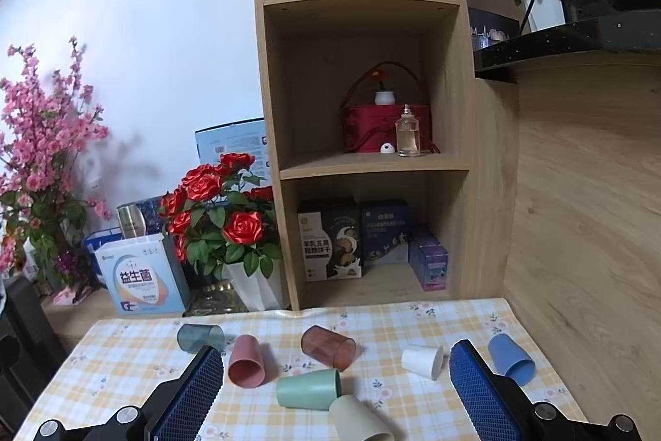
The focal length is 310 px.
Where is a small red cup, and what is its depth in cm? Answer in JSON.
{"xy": [334, 350], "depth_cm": 57.1}
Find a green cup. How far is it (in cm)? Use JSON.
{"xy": [317, 389], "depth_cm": 48.3}
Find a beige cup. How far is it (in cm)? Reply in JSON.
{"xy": [359, 437], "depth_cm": 38.4}
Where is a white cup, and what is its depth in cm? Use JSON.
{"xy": [424, 361], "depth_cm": 53.0}
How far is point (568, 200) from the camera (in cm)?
44.7
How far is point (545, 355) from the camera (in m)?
0.547
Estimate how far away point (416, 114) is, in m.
0.760
